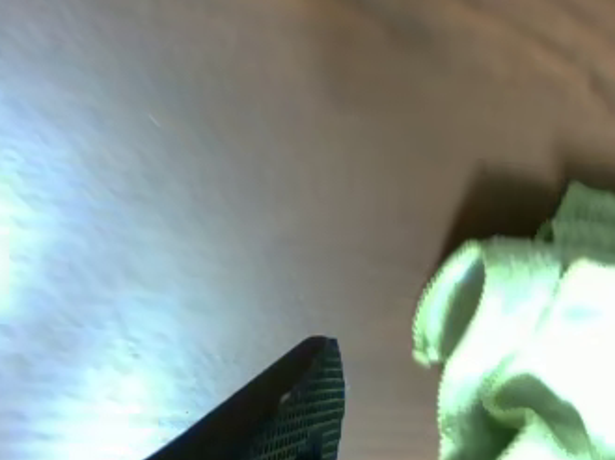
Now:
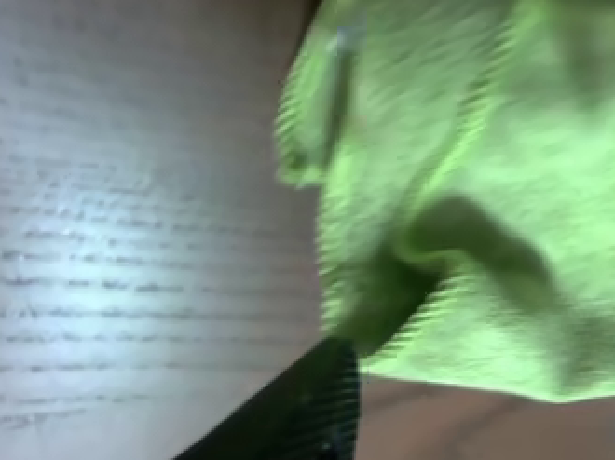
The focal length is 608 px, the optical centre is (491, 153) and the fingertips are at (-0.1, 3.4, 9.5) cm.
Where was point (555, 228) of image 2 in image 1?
[588, 395]
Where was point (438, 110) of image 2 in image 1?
[521, 324]
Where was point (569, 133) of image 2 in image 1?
[600, 335]
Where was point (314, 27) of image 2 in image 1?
[443, 269]
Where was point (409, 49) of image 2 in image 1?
[508, 292]
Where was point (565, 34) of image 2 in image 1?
[601, 281]
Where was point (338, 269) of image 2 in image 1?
[448, 418]
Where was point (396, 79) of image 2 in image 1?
[498, 307]
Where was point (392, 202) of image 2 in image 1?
[486, 375]
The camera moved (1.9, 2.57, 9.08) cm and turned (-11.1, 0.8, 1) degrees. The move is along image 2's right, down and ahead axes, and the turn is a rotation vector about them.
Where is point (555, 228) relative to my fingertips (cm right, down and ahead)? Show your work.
Same point in image 1: (588, 395)
Lens distortion: small
Without the rotation = (588, 395) rotated by (11.1, -0.8, -1) degrees = (577, 265)
Disparity in y = 265 - 228 = 37 px
Pixels from centre = 265 - 153 = 112 px
Depth = (focal length × move down - pixels from centre × move ahead) / disparity = (608 × 2.57 - 112 × 9.08) / 37 = (1562.56 - 1016.96) / 37 = 545.6 / 37 = 14.7 cm
Right of the camera = (x - centre x) × depth / focal length = (555 - 491) × 14.7 / 608 = 1.5 cm
Down from the camera = (y - centre y) × depth / focal length = (228 - 153) × 14.7 / 608 = 1.8 cm
Offset = (right, down, depth) - fingertips = (1.5, 1.8, 14.7) - (-0.1, 3.4, 9.5) = (1.6, -1.6, 5.2) cm
Between the fingers? no
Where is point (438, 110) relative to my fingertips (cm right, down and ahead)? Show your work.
Same point in image 1: (521, 324)
Lens distortion: small
Without the rotation = (521, 324) rotated by (11.1, -0.8, -1) degrees = (513, 202)
Disparity in y = 202 - 110 = 92 px
Pixels from centre = 202 - 153 = 49 px
Depth = (focal length × move down - pixels from centre × move ahead) / disparity = (608 × 2.57 - 49 × 9.08) / 92 = (1562.56 - 444.92) / 92 = 1117.64 / 92 = 12.1 cm
Right of the camera = (x - centre x) × depth / focal length = (438 - 491) × 12.1 / 608 = -1.1 cm
Down from the camera = (y - centre y) × depth / focal length = (110 - 153) × 12.1 / 608 = -0.9 cm
Offset = (right, down, depth) - fingertips = (-1.1, -0.9, 12.1) - (-0.1, 3.4, 9.5) = (-1.0, -4.3, 2.6) cm
Between the fingers? no
